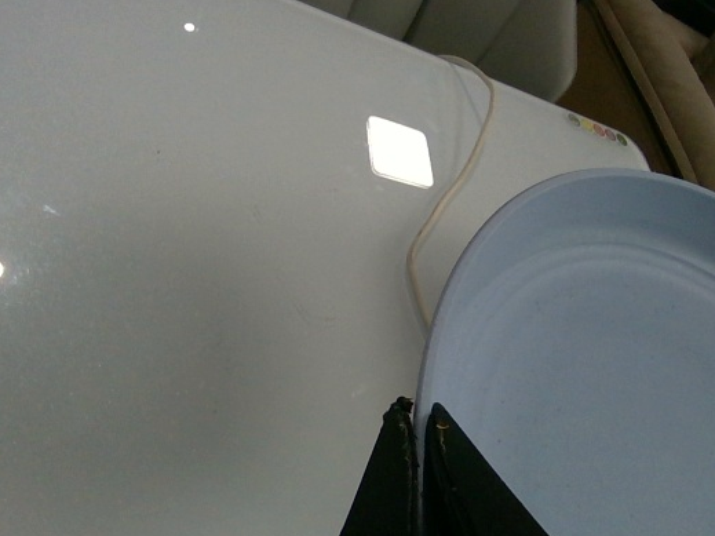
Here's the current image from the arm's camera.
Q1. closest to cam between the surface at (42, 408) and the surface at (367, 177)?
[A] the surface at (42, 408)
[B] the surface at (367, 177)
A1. [A] the surface at (42, 408)

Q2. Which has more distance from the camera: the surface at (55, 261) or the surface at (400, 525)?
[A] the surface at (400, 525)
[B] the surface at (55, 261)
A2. [B] the surface at (55, 261)

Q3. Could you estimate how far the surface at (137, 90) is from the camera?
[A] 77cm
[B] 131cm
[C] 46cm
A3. [C] 46cm

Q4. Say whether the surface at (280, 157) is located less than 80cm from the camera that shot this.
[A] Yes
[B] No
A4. [A] Yes

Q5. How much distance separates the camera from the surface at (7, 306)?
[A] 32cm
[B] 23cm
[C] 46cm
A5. [A] 32cm

